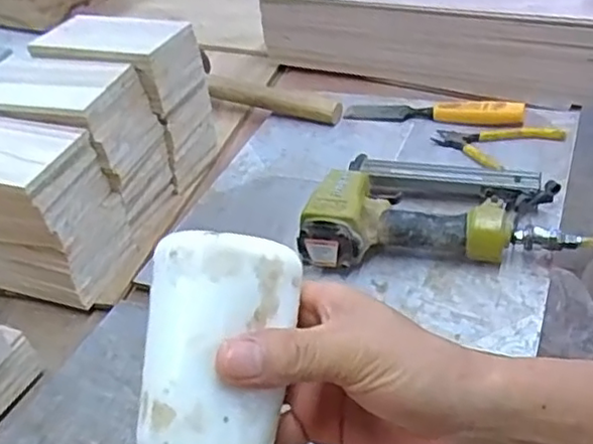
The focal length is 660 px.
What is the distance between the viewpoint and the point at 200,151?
0.812 m

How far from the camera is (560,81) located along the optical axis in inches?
31.78

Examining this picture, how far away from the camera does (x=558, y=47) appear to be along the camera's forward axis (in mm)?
790

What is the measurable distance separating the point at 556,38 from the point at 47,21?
880 millimetres

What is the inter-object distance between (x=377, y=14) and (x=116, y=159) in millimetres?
415

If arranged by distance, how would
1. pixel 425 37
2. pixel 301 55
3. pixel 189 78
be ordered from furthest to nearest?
pixel 301 55
pixel 425 37
pixel 189 78

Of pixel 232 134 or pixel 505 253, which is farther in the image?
pixel 232 134

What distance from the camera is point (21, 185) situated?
57.3cm

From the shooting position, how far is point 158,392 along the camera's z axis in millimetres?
262

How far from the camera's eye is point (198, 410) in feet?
0.843

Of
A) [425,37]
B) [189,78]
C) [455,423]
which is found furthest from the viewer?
[425,37]

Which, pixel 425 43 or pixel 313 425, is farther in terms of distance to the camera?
pixel 425 43

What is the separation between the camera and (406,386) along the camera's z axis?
0.264 metres

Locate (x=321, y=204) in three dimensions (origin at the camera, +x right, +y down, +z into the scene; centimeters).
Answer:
(2.4, -1.6, 63.1)

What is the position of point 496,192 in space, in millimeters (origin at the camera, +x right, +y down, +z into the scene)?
(207, -30, 668)

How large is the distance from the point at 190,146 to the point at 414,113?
11.21 inches

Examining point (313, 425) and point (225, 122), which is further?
point (225, 122)

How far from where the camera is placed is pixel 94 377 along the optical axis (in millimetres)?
602

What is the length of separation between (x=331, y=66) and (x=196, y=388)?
2.529 feet

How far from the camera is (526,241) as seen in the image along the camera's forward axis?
1.987ft

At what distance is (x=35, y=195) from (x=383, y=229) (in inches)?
12.04

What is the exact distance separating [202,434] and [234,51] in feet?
2.945

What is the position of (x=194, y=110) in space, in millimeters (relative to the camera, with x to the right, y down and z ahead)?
(-117, -129, 778)
